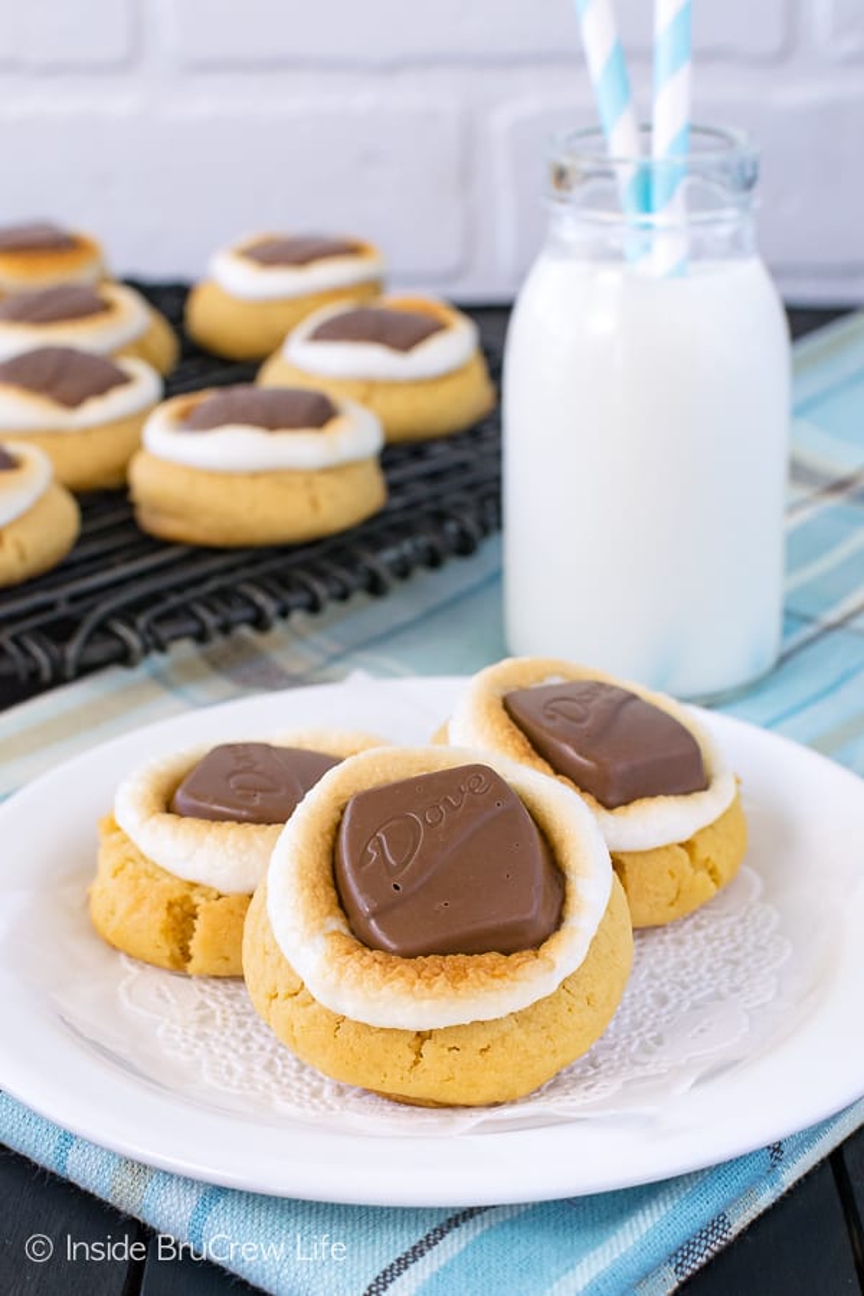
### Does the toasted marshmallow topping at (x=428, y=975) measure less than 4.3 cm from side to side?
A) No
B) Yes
A

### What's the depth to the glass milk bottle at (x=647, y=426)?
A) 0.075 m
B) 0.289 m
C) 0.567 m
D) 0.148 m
C

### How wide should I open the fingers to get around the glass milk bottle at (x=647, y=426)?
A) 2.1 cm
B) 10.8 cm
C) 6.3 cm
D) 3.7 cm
C

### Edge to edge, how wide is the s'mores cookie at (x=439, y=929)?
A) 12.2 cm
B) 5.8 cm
B

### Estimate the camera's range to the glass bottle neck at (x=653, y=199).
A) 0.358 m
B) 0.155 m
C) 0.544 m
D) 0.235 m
C

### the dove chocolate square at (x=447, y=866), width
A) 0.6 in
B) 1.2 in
B

